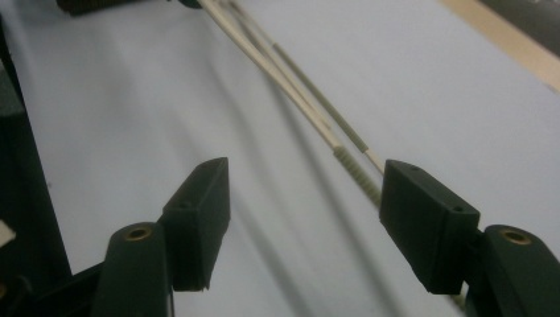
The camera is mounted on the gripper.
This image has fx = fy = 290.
Q1. how far is it the spot at pixel (519, 238) to the spot at pixel (295, 77)
Measure in cm. Answer in a sentence.
A1. The distance is about 26.7 cm.

Q2. how far is it the spot at pixel (66, 252) to the spot at pixel (386, 119)
Measure in cm. Answer in a sentence.
A2. The distance is about 29.7 cm.

Q3. how far is it the spot at pixel (418, 143) to the spot at pixel (57, 215)
Measure in cm. Answer in a sentence.
A3. The distance is about 31.9 cm.

Q4. Depth of the spot at pixel (295, 77) from the viewer (cm)? Tell me briefly.
A4. Maybe 30.8 cm.

Q5. If I'm looking through this camera, how far away is the spot at pixel (519, 238) (cm)? Tell me briefly.
A5. Close to 6.6 cm.

Q6. Guess how far the spot at pixel (386, 119) is from the lens. Measure in cm. Tell me briefly.
A6. Roughly 29.0 cm from the viewpoint.

